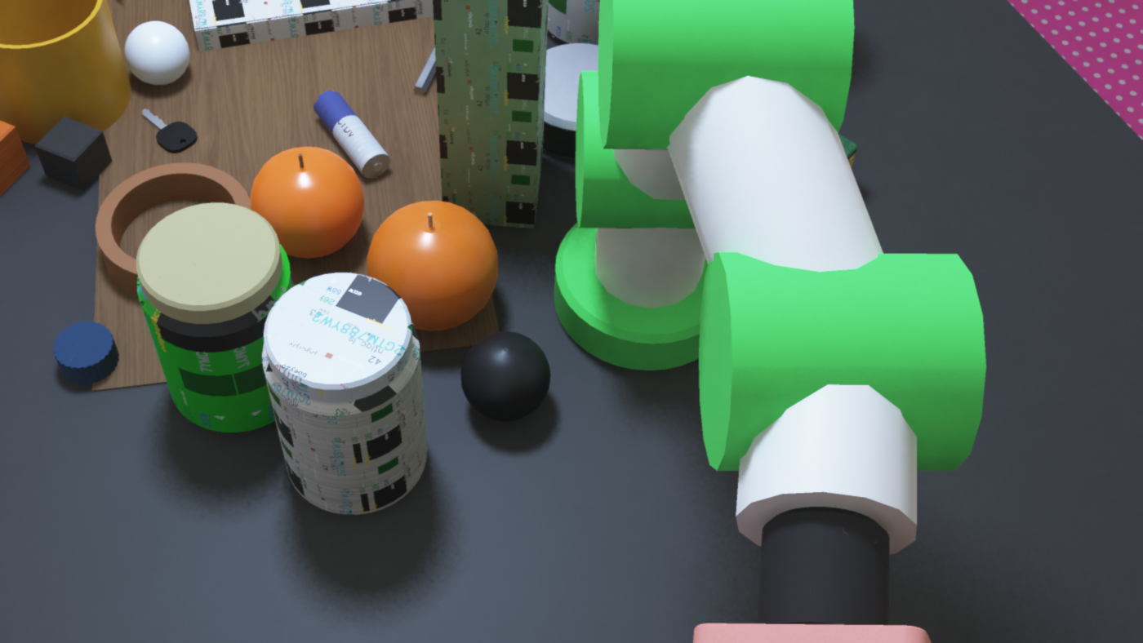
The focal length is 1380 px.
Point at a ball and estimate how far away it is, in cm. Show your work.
Pixel: (157, 53)
Edges: (124, 53), (189, 53)
Apparent size = 189 - 124 = 65 px
Physical size ≈ 4.2 cm
Depth = focal length × physical size / apparent size = 1380 × 4.2 / 65 = 89.2 cm
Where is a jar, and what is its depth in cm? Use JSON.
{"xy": [213, 310], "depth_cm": 70.1}
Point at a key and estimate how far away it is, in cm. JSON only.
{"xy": [172, 134], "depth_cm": 92.7}
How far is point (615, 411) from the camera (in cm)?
81.3
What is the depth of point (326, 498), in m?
0.746
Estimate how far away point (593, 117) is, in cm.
71.6
